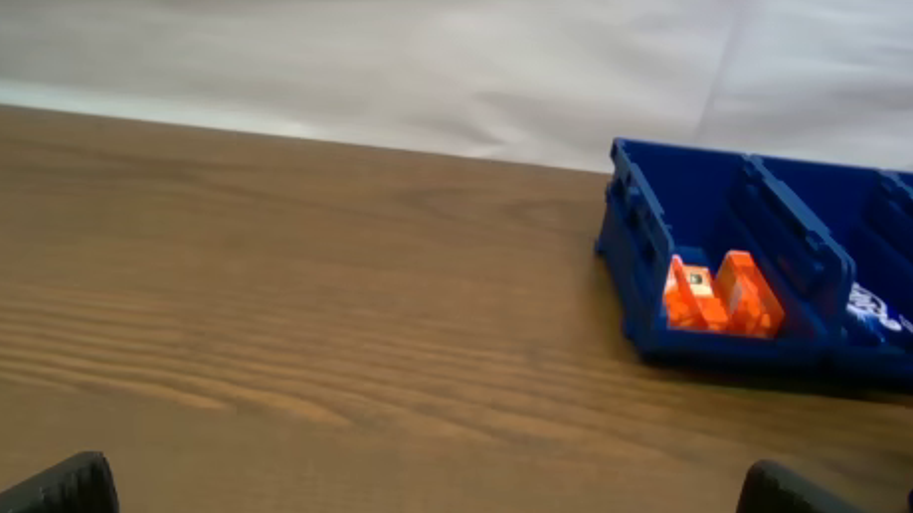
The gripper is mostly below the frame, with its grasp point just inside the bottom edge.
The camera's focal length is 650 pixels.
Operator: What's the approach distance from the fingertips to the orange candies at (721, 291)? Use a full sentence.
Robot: The forward distance from the fingertips along the tool axis to the orange candies at (721, 291) is 29.8 cm.
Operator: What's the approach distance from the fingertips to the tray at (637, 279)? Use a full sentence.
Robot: The forward distance from the fingertips along the tool axis to the tray at (637, 279) is 27.6 cm.
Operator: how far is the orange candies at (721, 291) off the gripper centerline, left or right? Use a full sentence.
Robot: The lateral move that lines the hand up with the orange candies at (721, 291) is 17.7 cm to the right.
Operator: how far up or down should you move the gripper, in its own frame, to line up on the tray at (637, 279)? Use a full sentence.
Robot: The up/down offset of the tray at (637, 279) from the tool axis, in gripper coordinates, is 10.8 cm down.
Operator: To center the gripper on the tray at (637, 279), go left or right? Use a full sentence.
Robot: With the gripper as reference, the tray at (637, 279) sits to the right.
